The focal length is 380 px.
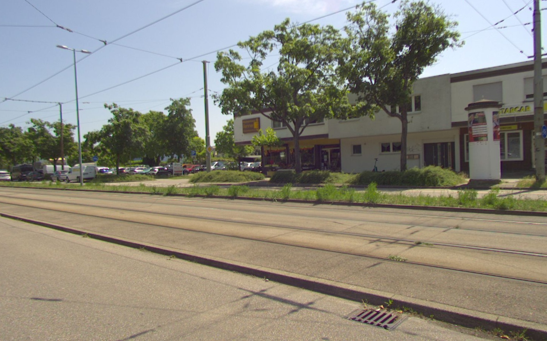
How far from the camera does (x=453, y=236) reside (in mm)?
6905

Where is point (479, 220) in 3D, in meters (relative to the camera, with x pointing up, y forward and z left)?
(-1.11, 8.57, -4.68)

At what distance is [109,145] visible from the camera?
44.7 meters

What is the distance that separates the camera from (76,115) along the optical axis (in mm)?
27672

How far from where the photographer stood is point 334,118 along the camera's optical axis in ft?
91.8

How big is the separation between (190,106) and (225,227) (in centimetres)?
4089

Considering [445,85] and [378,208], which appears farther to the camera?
[445,85]

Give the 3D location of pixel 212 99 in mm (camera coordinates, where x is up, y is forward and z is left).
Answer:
(5011, 27352, 4437)

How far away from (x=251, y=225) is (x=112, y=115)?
43648 millimetres

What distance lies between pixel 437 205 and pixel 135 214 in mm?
9307

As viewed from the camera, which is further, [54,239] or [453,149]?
[453,149]

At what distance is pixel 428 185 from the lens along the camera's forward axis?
775 inches

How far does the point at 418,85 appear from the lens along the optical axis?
2746 centimetres

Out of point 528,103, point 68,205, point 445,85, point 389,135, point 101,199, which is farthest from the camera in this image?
point 389,135

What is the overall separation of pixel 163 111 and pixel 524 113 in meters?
37.4

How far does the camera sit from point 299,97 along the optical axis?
91.2 feet

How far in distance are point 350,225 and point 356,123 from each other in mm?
23455

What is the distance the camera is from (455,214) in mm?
9491

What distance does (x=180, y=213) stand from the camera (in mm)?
12016

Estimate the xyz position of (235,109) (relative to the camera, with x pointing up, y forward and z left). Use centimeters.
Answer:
(418, 2629, 267)

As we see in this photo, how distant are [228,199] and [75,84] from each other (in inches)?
751

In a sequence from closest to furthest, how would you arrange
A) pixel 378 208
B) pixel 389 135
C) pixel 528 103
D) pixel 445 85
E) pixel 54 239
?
pixel 54 239 < pixel 378 208 < pixel 528 103 < pixel 445 85 < pixel 389 135

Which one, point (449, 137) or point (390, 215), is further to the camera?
point (449, 137)
